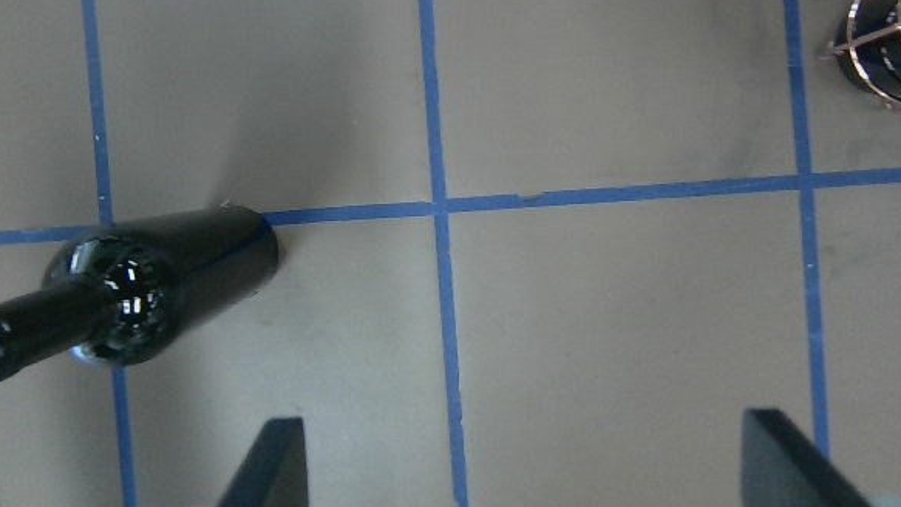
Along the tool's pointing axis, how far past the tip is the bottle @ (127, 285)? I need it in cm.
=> 18 centimeters
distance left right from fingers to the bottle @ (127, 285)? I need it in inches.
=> left by 7 inches
